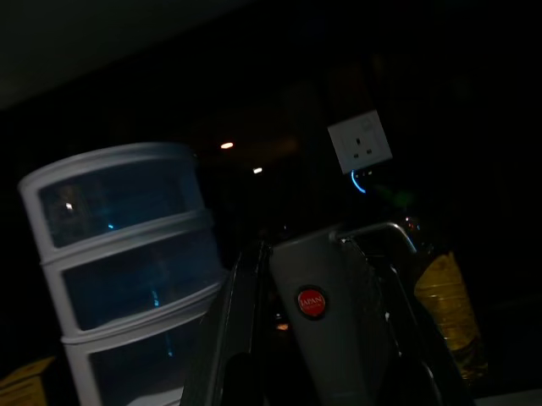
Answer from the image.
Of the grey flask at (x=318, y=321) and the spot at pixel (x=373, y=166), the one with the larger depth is the spot at pixel (x=373, y=166).
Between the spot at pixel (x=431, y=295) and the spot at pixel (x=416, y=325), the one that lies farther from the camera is the spot at pixel (x=431, y=295).
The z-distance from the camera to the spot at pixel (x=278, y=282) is 46.9 centimeters.
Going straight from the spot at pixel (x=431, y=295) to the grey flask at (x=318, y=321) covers 17.1 centimeters.
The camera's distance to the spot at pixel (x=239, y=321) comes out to 7.1 centimeters.
